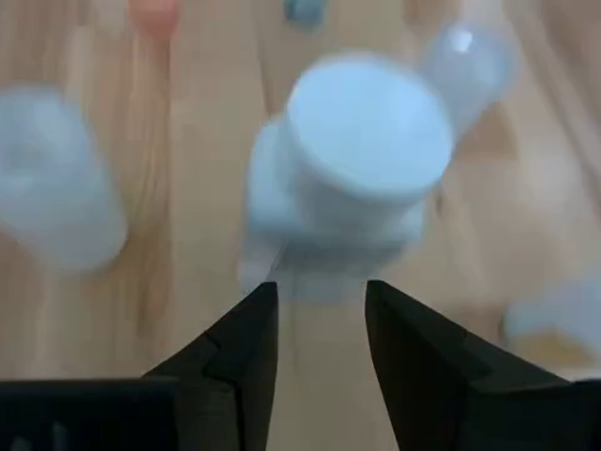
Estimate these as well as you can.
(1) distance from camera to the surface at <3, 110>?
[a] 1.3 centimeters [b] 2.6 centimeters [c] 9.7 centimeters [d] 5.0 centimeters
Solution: [c]
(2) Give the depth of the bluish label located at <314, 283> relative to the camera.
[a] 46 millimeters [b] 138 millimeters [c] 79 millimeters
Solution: [b]
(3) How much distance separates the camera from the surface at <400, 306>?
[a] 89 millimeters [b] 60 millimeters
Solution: [a]
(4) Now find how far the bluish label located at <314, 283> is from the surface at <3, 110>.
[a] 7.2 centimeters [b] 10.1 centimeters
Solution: [b]
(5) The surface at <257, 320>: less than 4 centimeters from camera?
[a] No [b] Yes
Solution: [a]
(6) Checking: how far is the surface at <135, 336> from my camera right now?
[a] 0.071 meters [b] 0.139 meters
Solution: [b]
